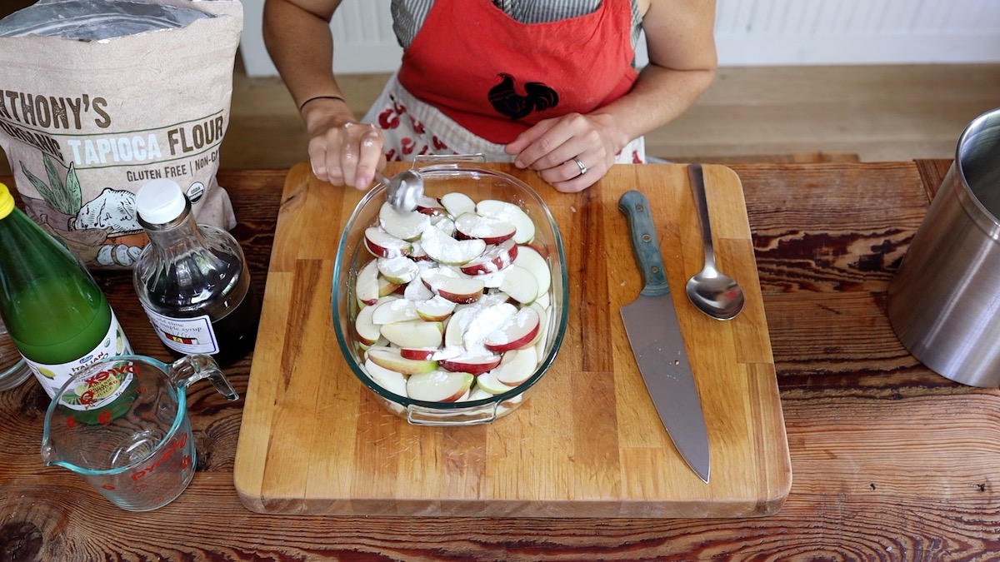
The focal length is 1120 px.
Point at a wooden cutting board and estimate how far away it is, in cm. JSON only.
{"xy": [562, 415], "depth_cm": 101.4}
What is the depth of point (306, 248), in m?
1.15
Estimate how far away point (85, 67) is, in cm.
99.2
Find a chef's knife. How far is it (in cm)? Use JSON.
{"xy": [662, 342], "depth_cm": 105.7}
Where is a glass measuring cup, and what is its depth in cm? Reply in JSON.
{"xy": [130, 426], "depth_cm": 101.8}
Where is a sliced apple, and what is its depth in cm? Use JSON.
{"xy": [399, 361], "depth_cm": 98.8}
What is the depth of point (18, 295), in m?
0.98
